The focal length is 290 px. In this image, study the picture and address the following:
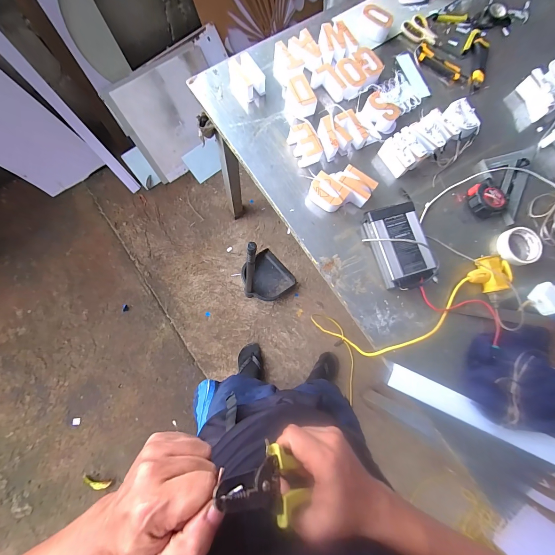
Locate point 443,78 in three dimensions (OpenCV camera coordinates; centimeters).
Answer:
(47.0, -56.2, 81.3)

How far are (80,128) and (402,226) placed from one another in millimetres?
1417

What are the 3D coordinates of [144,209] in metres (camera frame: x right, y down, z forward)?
(-0.682, -0.350, 1.468)

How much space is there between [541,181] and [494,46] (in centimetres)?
43.5

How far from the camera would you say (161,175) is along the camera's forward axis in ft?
4.831

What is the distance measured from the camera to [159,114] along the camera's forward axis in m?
1.348

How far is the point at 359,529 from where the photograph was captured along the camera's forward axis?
257 millimetres

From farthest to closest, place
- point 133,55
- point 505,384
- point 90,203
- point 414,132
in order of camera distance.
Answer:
point 90,203, point 133,55, point 414,132, point 505,384

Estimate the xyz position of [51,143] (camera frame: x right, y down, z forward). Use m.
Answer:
(-1.018, -0.603, 1.294)

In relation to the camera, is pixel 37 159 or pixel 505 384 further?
pixel 37 159

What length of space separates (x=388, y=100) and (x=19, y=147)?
149.5 centimetres

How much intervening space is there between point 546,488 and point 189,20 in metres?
2.463

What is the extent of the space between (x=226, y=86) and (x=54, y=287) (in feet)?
4.015

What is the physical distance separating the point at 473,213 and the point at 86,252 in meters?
1.567

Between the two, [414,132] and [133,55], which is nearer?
[414,132]

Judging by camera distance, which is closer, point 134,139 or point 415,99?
point 415,99

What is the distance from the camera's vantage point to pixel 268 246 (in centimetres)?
145.6

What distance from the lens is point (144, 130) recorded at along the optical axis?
1350 millimetres

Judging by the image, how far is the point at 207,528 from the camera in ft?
0.647

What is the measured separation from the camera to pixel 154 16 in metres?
1.185

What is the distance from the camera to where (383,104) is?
72.0 cm

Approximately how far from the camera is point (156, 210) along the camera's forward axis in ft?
4.852

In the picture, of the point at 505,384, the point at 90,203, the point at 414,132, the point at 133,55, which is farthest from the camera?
the point at 90,203
